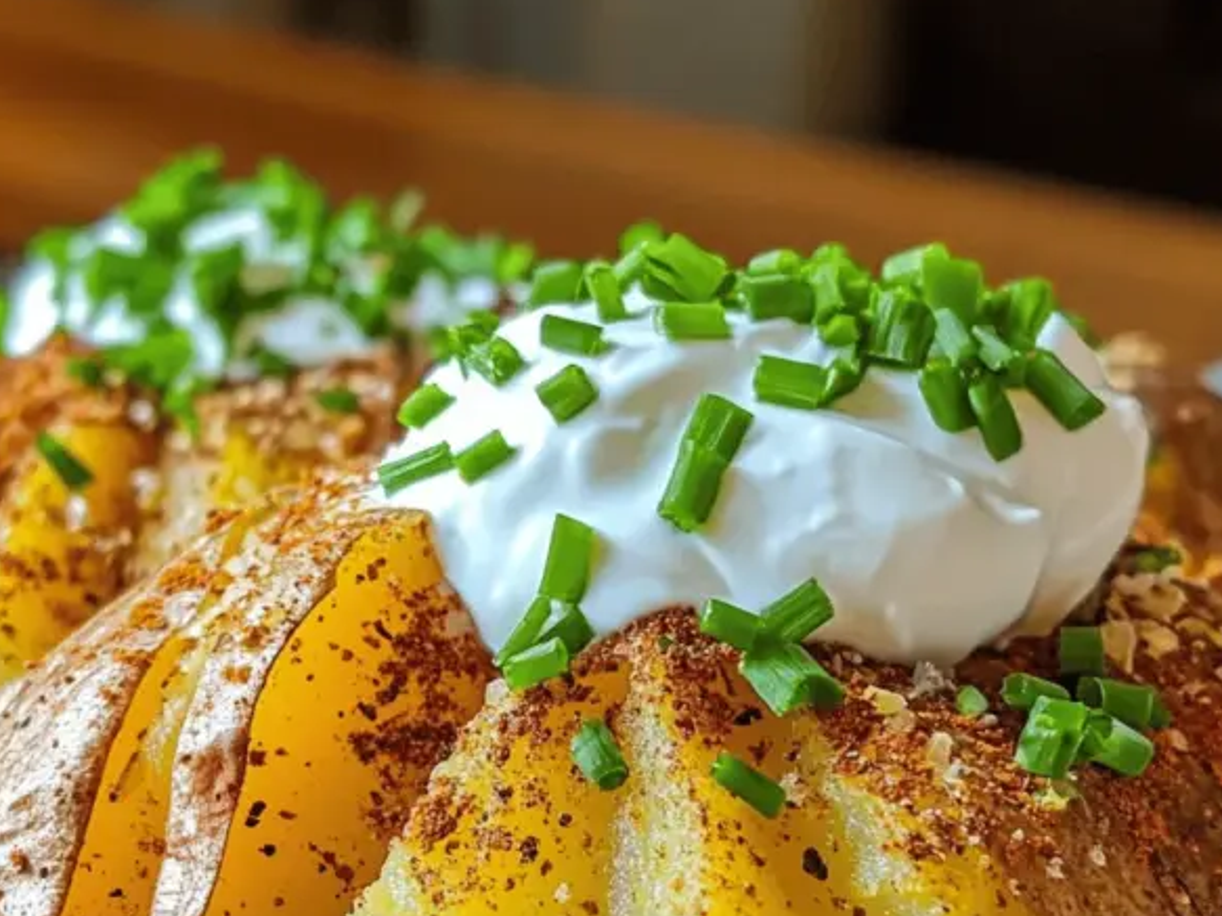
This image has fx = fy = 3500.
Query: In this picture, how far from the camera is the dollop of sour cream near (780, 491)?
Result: 0.275 meters
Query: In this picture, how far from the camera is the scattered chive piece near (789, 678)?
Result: 0.268 meters
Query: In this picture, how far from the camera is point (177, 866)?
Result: 0.272 meters
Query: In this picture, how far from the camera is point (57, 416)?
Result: 0.346 meters
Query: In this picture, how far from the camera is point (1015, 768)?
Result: 0.270 meters
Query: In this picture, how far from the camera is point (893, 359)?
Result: 0.285 meters
